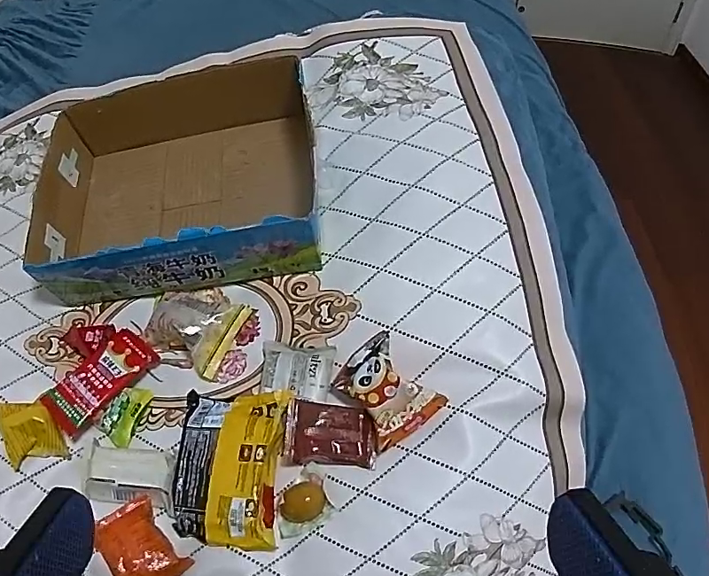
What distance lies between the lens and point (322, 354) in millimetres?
558

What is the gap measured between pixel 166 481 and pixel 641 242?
141.0 centimetres

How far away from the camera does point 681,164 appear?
5.293 ft

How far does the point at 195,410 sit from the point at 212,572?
168 mm

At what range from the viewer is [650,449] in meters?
0.709

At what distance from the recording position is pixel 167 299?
1.984ft

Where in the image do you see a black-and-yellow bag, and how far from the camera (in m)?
(232,470), 0.508 m

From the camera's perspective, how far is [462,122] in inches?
25.65

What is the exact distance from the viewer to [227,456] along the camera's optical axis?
51.5 centimetres

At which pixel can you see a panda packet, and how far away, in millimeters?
(374, 382), 541 millimeters

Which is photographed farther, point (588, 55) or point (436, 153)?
point (588, 55)

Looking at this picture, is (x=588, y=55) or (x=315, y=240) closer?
(x=315, y=240)

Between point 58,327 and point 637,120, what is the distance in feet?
6.206

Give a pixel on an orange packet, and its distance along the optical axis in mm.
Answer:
(142, 550), 469 mm

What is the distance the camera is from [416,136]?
64.4 cm

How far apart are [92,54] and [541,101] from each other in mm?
1045

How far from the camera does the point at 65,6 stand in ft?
4.174

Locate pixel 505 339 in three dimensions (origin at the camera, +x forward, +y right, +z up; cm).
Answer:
(55.2, 15.7, -5.2)

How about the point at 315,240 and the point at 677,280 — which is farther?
the point at 677,280

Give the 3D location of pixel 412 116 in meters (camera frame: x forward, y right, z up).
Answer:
(0.658, 0.073, 0.214)
